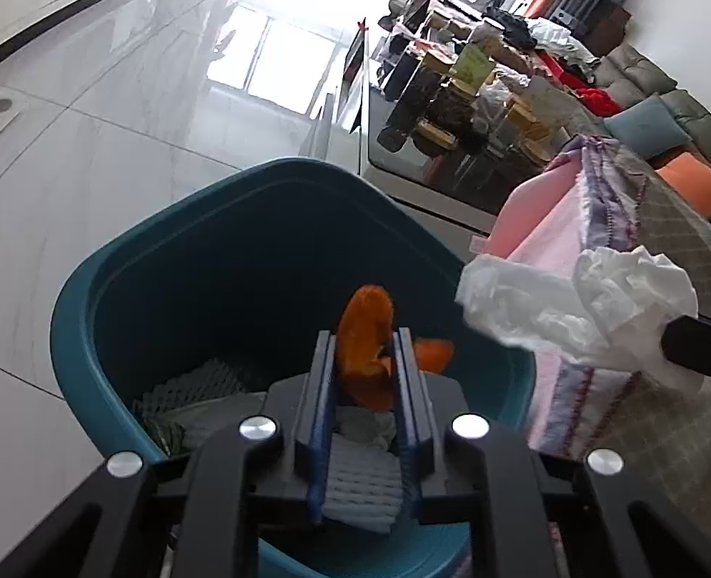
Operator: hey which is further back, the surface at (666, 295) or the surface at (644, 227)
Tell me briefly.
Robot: The surface at (644, 227) sits farther back.
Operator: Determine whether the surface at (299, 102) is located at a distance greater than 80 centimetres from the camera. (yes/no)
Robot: yes
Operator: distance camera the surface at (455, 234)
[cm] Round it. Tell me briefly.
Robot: Roughly 81 centimetres.
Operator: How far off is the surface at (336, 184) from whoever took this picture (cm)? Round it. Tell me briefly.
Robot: Estimated at 23 centimetres.
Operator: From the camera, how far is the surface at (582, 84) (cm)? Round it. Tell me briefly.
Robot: It's roughly 204 centimetres from the lens.
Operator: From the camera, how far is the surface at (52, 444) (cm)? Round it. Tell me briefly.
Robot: The surface at (52, 444) sits about 55 centimetres away.
